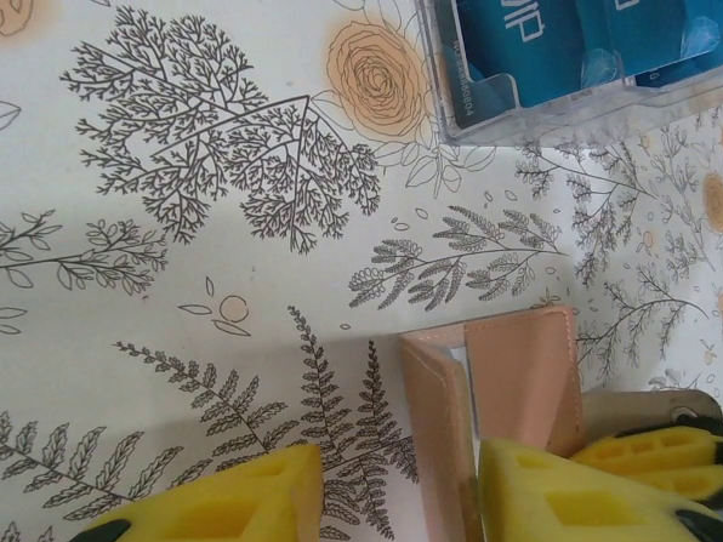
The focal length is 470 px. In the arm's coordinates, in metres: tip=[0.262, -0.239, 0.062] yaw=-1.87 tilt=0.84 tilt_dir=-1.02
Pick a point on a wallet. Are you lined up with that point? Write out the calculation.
Wallet: at (497, 376)
Spot straight below the gripper: (301, 435)
Gap right in the picture ~ 0.077 m
Gap up in the picture ~ 0.013 m
Picture right, in the arm's axes = (cos(yaw), sin(yaw)) = (cos(-1.87), sin(-1.87)) = (-0.295, -0.956)
Picture up, in the arm's axes = (-sin(yaw), cos(yaw)) = (0.956, -0.295)
Move = gap right * picture right + gap up * picture up = 0.077 * (-0.295, -0.956) + 0.013 * (0.956, -0.295) = (-0.010, -0.077) m
Goal = tip + move = (0.262, -0.239) + (-0.010, -0.077) = (0.252, -0.316) m
Distance to move = sqrt((-0.010)**2 + (-0.077)**2) = 0.078 m
Lined up (within 0.02 m)? 0.078 >= 0.02, so no
